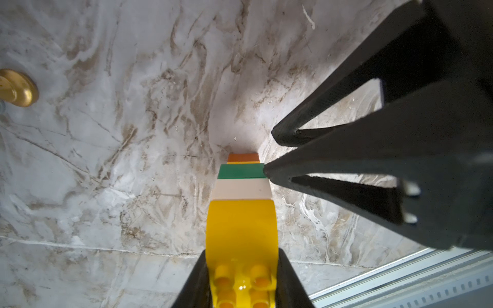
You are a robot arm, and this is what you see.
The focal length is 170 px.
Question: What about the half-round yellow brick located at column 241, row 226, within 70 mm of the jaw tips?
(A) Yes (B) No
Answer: (A) Yes

